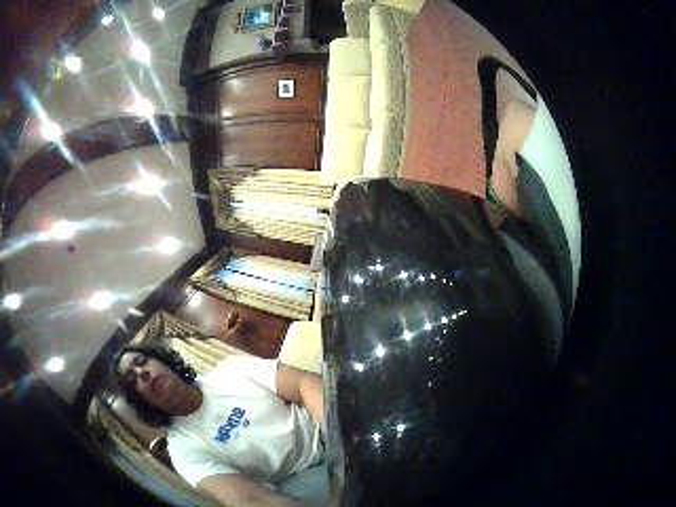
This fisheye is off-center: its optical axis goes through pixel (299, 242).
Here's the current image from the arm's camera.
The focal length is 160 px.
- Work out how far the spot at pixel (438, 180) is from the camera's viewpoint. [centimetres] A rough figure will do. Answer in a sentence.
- Its depth is about 23 cm.
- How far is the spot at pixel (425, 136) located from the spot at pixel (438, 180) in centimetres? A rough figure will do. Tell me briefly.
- Somewhere around 12 cm.
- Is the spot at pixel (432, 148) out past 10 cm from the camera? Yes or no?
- Yes
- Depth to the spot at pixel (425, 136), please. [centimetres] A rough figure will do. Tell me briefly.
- About 25 cm.
